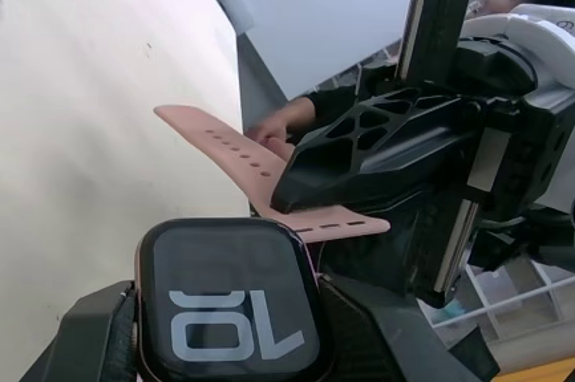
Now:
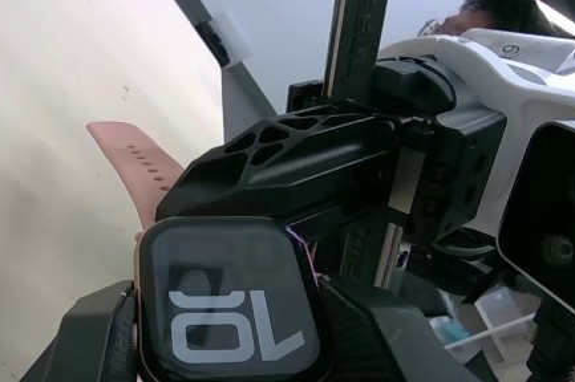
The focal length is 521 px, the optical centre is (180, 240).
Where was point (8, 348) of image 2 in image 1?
hidden
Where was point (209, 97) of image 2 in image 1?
[225, 61]
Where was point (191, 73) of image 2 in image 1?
[209, 36]
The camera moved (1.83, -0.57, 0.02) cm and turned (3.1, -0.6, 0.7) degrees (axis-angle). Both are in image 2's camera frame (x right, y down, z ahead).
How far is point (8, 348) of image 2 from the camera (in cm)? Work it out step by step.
In image 1: hidden, so can't triangulate
Estimated depth ≈ 15.8 cm
